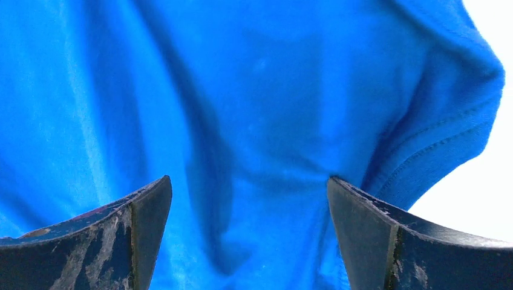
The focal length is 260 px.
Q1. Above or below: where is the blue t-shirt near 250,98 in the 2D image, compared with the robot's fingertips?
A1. above

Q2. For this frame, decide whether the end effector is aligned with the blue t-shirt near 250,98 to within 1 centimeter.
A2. no

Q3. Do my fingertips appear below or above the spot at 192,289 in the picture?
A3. above

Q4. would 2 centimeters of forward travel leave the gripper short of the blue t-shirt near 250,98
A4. yes

